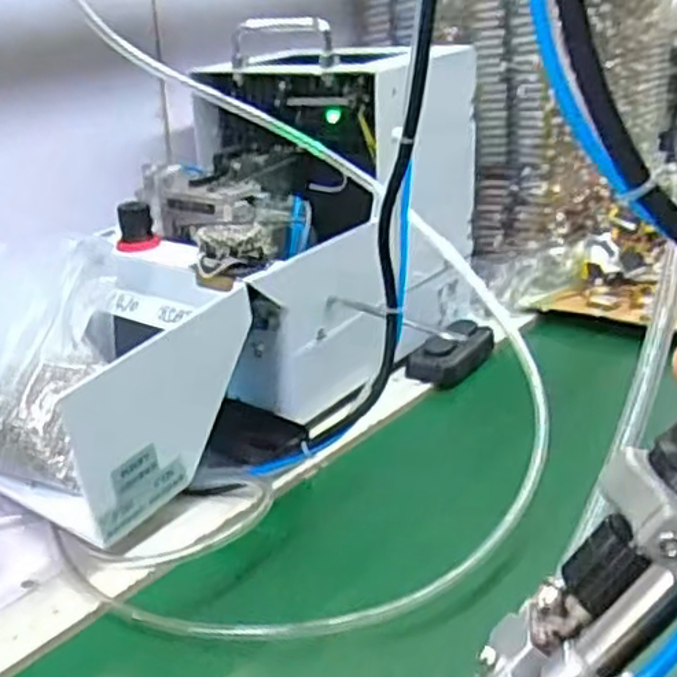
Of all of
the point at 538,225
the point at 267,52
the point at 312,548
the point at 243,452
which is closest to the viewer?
the point at 312,548

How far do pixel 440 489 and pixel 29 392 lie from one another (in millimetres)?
330

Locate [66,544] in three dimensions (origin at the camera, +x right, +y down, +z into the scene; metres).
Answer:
(-0.191, 0.144, 0.574)

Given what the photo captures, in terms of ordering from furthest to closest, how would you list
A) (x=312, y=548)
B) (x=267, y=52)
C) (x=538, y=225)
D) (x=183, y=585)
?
(x=538, y=225) → (x=267, y=52) → (x=312, y=548) → (x=183, y=585)

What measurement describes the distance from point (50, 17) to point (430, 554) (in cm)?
54.1

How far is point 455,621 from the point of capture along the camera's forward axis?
0.53 meters

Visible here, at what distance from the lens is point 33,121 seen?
0.74m

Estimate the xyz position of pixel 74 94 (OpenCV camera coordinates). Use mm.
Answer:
(-243, -224, 763)

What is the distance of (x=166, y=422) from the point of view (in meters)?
0.59

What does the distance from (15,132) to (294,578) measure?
45.9 centimetres

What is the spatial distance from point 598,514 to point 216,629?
30.6 cm

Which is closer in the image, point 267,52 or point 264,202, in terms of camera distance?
point 264,202

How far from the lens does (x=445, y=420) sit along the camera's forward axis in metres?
0.77

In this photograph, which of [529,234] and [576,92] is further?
[529,234]

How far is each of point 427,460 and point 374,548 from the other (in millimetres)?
119

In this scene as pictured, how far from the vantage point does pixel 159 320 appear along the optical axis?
69.1 cm

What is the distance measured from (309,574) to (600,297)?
1.658ft

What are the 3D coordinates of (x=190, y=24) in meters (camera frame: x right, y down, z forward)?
(-0.156, -0.323, 0.877)

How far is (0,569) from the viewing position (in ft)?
1.85

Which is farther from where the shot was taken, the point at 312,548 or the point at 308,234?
the point at 308,234

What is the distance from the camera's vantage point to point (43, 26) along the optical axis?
0.72m

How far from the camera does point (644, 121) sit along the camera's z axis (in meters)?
1.15

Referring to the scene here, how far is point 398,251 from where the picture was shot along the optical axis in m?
0.59
